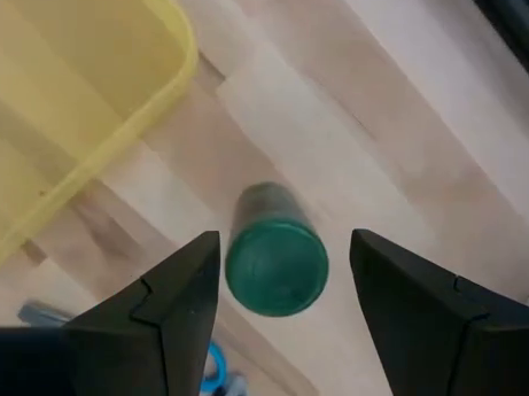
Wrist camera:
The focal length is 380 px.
Tool tip up/down in camera frame to the yellow tray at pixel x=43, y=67: Up.
the yellow tray observed depth: 7.9 inches.
the yellow tray left-right offset from the gripper axis: Left by 5.0 inches.
